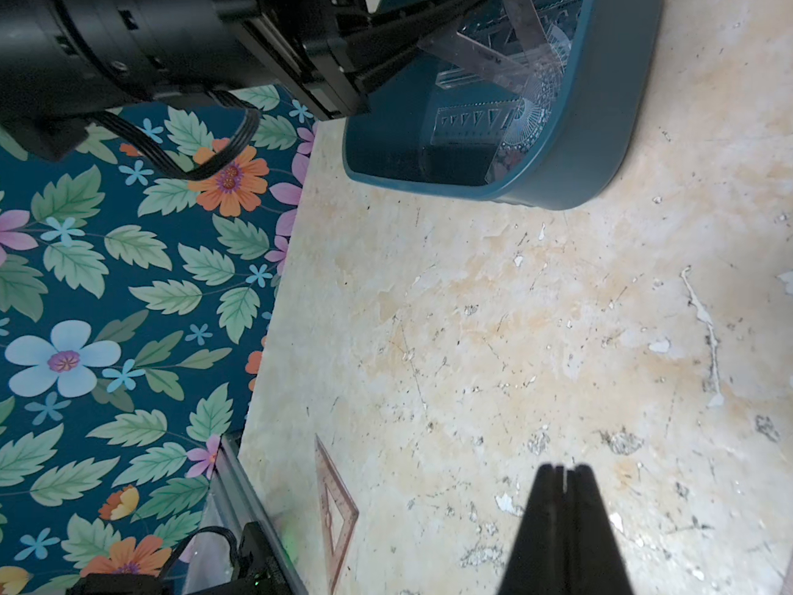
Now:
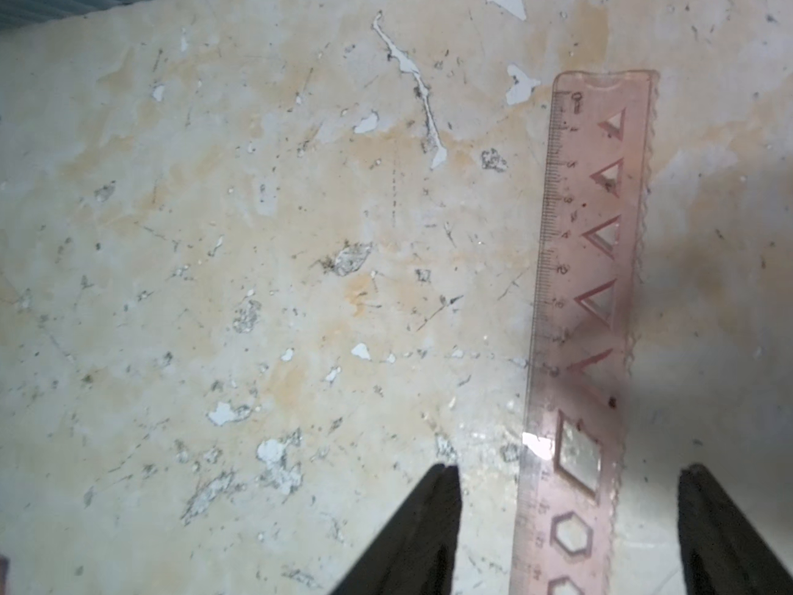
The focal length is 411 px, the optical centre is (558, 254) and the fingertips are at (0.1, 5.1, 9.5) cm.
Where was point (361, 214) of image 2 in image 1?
[640, 412]
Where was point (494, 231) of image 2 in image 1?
[756, 489]
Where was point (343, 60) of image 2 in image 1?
[651, 291]
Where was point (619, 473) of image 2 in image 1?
out of view
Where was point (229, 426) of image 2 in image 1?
[507, 515]
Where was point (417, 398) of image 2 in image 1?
[654, 589]
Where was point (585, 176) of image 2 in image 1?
out of view
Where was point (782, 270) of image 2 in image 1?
out of view
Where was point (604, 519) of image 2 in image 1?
out of view
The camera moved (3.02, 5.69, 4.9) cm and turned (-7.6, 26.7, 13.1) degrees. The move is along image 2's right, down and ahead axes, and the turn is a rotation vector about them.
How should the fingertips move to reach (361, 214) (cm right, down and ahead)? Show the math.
In image 1: (640, 412)
Lens distortion: small, but non-square pixels can throw off triangulation
Depth ≈ 15.0 cm
Right of the camera = (x − centre x) × depth ÷ focal length = (361 − 558) × 15.0 ÷ 411 = -7.2 cm
Down from the camera = (y − centre y) × depth ÷ focal length = (214 − 254) × 15.0 ÷ 411 = -1.5 cm
From the fingertips = (right, down, depth) − fingertips = (-7.2, -1.5, 15.0) − (0.1, 5.1, 9.5) = (-7.3, -6.6, 5.5) cm
Would the fingertips close on that exact spot? no
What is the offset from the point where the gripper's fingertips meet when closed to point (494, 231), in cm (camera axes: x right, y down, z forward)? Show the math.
In image 1: (756, 489)
Lens distortion: small, but non-square pixels can throw off triangulation
Depth ≈ 13.6 cm
Right of the camera = (x − centre x) × depth ÷ focal length = (494 − 558) × 13.6 ÷ 411 = -2.1 cm
Down from the camera = (y − centre y) × depth ÷ focal length = (231 − 254) × 13.6 ÷ 411 = -0.8 cm
From the fingertips = (right, down, depth) − fingertips = (-2.1, -0.8, 13.6) − (0.1, 5.1, 9.5) = (-2.2, -5.9, 4.1) cm
Would the fingertips close on that exact spot? no
